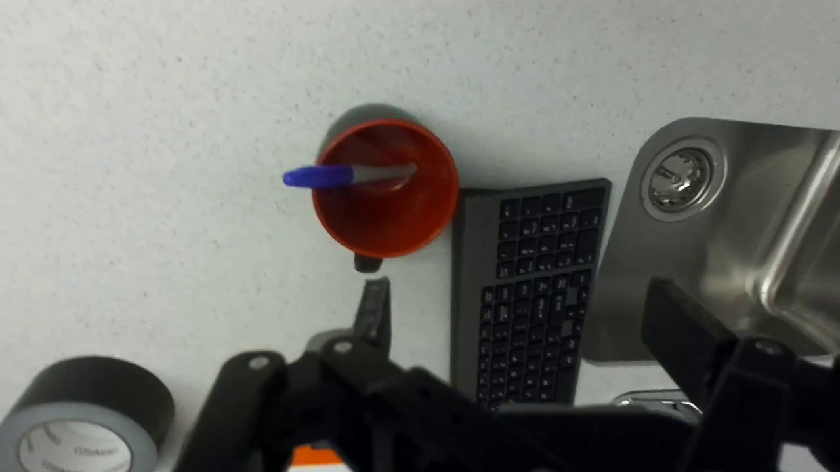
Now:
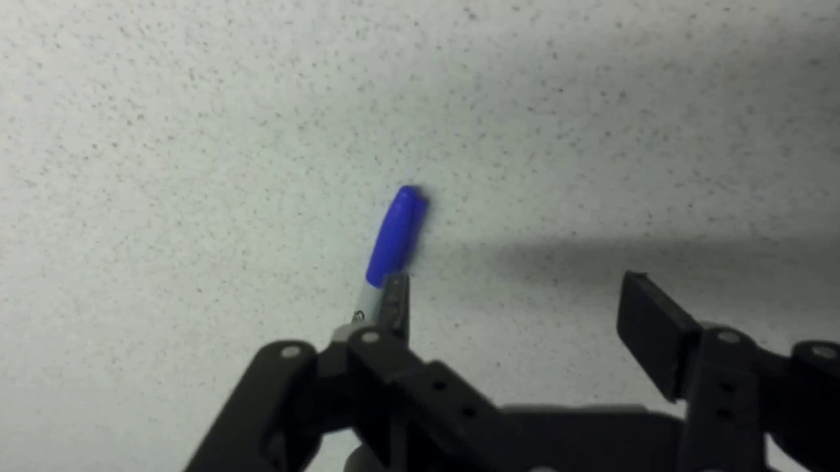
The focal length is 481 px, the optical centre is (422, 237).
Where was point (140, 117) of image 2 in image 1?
out of view
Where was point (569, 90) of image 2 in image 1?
[162, 118]
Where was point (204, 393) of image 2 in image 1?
out of view
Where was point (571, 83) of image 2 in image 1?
[162, 114]
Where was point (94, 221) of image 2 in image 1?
out of view
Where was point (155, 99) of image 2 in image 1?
out of view
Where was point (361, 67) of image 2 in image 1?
[33, 87]
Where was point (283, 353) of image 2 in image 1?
on the gripper
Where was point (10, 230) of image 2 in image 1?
out of view
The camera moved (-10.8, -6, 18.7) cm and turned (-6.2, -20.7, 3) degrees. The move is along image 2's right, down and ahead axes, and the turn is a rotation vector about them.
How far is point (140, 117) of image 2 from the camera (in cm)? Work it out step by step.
Match in image 1: out of view, so can't triangulate
Depth ≈ 19.7 cm
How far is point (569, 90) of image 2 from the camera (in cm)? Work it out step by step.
Match in image 1: (162, 118)
Lens distortion: small
Without the rotation = (162, 118) rotated by (6.2, 20.7, -3) degrees = (346, 87)
Parallax in x = 346 − 569 = -223 px
Pixels from centre = 346 − 422 = -76 px
Depth = (focal length × move right − pixels from centre × move ahead) ÷ parallax = (481 × (-10.8) − (-76) × 18.7) ÷ (-223) = (-5194.8 − (-1421.2)) ÷ (-223) = -3773.6 ÷ (-223) = 16.9 cm
